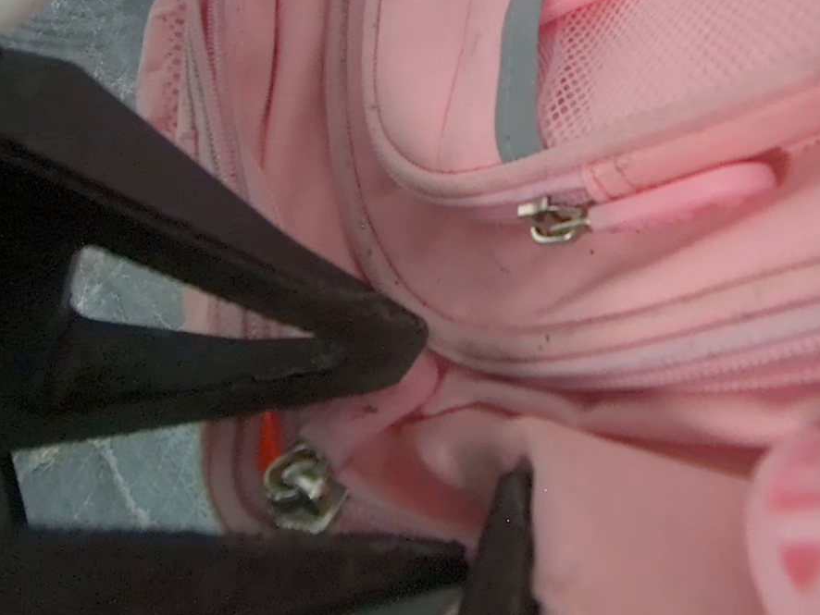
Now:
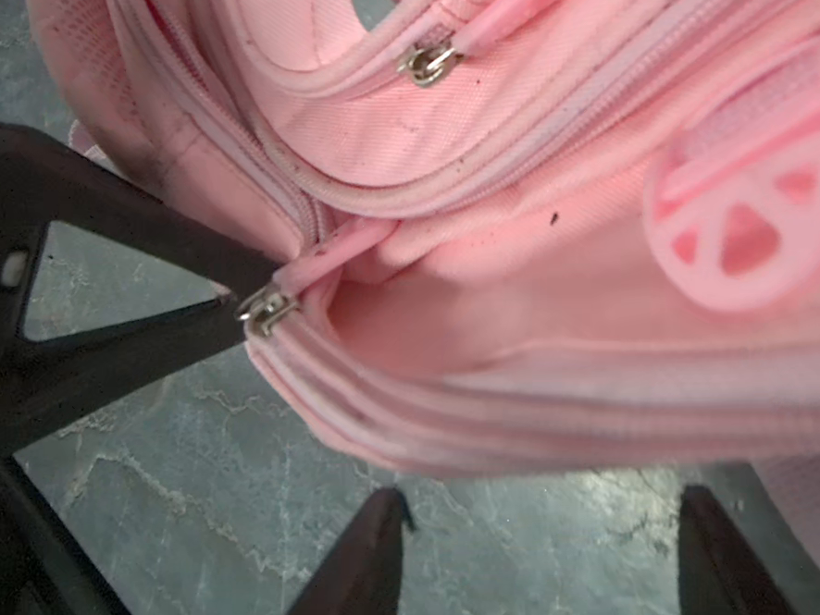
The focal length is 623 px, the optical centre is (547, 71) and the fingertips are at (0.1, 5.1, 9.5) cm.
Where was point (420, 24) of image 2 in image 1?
[562, 181]
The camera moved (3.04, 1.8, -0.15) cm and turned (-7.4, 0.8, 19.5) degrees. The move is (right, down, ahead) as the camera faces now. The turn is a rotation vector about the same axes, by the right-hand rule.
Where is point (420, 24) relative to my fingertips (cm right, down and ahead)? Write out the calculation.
Same point in image 1: (562, 181)
Lens distortion: small
With the camera's turn undone = (562, 181) rotated by (7.4, -0.8, -19.5) degrees = (575, 91)
Shift in x = 575 - 420 = 155 px
Pixels from centre = 575 - 547 = 28 px
Depth = (focal length × move right - pixels from centre × move ahead) / shift = (623 × 3.04 - 28 × (-0.15)) / 155 = (1893.92 - (-4.2)) / 155 = 1898.12 / 155 = 12.2 cm
Right of the camera = (x - centre x) × depth / focal length = (420 - 547) × 12.2 / 623 = -2.5 cm
Down from the camera = (y - centre y) × depth / focal length = (24 - 71) × 12.2 / 623 = -0.9 cm
Offset = (right, down, depth) - fingertips = (-2.5, -0.9, 12.2) - (0.1, 5.1, 9.5) = (-2.6, -6.0, 2.7) cm
Would closing now pinch that exact spot? no
